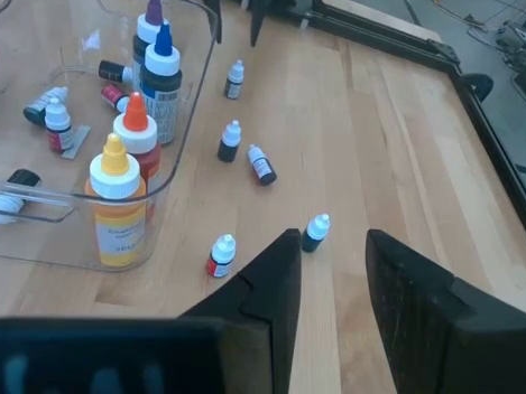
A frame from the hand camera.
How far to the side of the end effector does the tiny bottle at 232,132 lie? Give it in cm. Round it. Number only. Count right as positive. -8
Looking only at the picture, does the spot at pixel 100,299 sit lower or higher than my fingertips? Lower
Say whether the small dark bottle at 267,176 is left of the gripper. Yes
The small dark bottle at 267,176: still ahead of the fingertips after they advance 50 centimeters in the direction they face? No
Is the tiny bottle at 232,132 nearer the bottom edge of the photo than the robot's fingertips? No
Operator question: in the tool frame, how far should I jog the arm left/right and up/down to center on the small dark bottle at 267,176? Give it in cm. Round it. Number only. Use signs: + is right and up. [-4, -6]
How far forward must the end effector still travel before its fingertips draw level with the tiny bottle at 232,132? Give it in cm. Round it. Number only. 26
